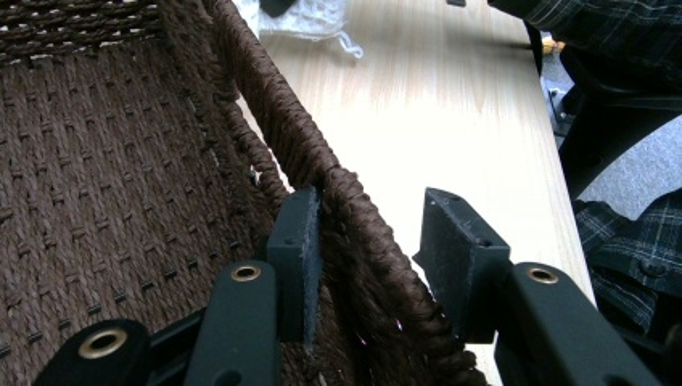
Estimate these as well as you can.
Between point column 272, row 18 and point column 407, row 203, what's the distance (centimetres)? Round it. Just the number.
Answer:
17
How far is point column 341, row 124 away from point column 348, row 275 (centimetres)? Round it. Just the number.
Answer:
19
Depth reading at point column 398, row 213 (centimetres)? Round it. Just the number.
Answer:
24
